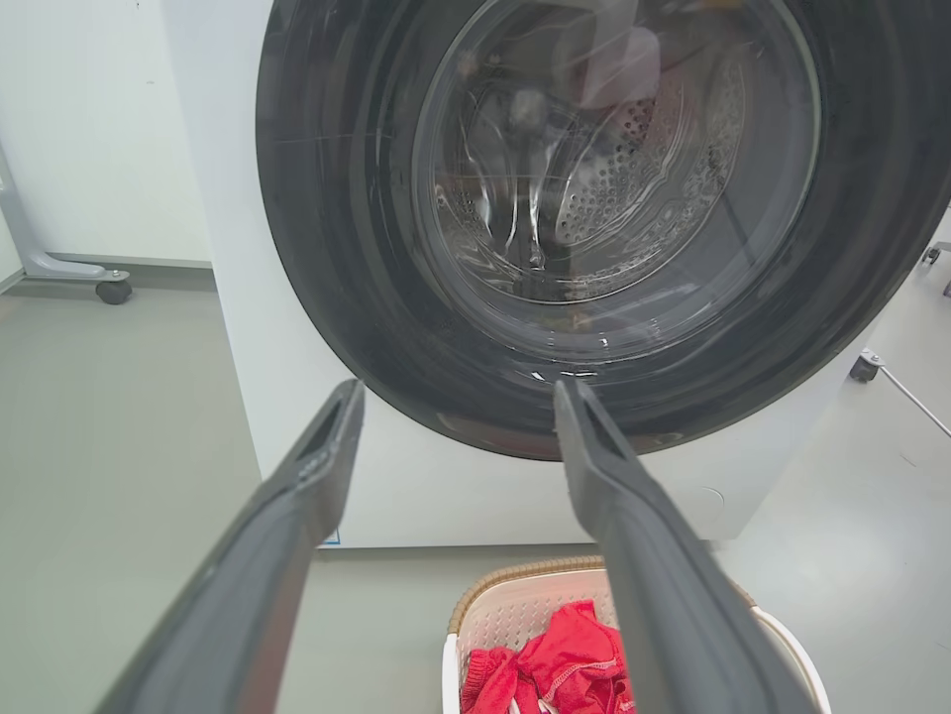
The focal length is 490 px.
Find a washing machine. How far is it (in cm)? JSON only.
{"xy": [471, 229], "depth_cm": 39.9}
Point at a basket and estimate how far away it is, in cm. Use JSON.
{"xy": [506, 608], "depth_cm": 49.1}
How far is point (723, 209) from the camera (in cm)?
41.4
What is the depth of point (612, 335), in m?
0.453
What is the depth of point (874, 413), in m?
1.095
